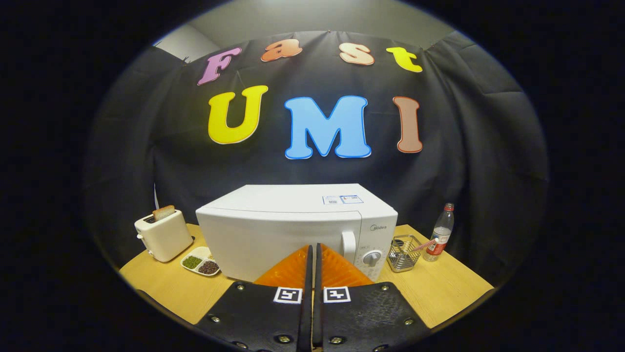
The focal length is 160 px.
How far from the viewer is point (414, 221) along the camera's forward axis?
24.83 inches

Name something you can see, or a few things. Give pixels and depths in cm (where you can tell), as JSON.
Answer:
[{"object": "toaster", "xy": [163, 234]}, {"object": "wire basket", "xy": [405, 252]}, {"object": "microwave", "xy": [292, 230], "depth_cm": 24.1}]

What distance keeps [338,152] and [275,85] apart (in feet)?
1.50

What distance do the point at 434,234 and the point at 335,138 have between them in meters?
0.53

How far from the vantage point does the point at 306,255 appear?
0.12 metres

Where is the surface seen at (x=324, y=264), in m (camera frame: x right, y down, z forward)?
(0.006, 0.072, 0.108)

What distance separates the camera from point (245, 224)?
9.34 inches

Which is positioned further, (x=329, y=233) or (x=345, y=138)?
(x=345, y=138)

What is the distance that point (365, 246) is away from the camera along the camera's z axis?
25.8 centimetres

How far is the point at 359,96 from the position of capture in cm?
56.7

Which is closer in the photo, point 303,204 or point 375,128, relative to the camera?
point 303,204

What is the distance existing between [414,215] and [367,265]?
498 mm

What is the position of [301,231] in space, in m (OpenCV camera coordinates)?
(-0.024, 0.090, 0.243)

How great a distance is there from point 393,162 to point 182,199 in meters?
1.04

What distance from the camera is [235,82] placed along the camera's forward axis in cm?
56.7

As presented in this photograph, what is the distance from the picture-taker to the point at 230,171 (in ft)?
2.07

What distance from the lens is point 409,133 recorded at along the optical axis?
1.889 ft

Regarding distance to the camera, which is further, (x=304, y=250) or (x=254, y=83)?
(x=254, y=83)
